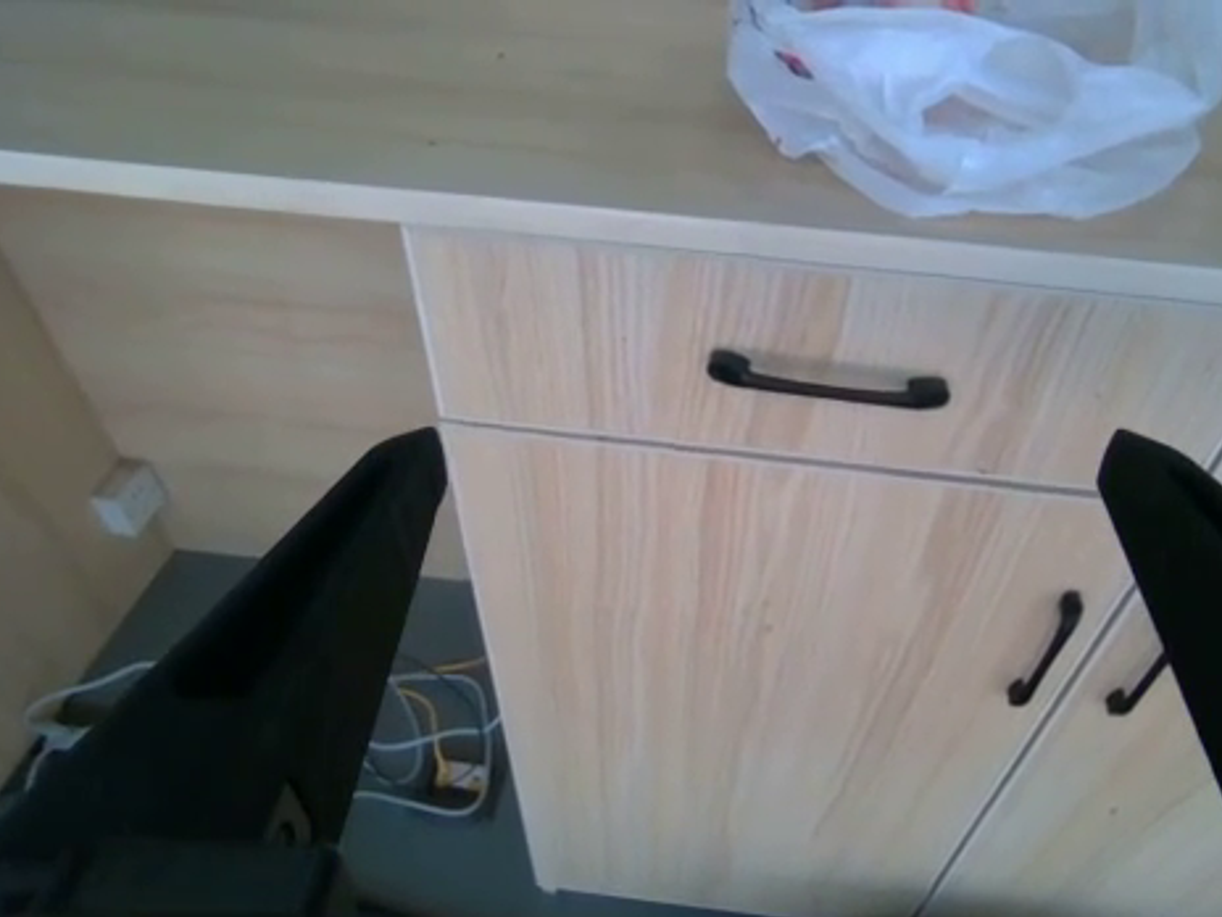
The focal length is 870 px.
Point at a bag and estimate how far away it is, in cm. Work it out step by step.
Pixel: (1012, 106)
Edges: (751, 109), (1210, 109)
Span in pixels = 1210 − 751 = 459 px
Physical span ≈ 21.1 cm
Depth = focal length × physical span ÷ span in pixels = 870 × 21.1 ÷ 459 = 40.0 cm
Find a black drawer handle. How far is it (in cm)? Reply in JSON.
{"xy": [923, 396], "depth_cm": 45.1}
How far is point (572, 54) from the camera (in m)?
0.543
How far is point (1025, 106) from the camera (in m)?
0.374
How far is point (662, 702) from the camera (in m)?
0.703
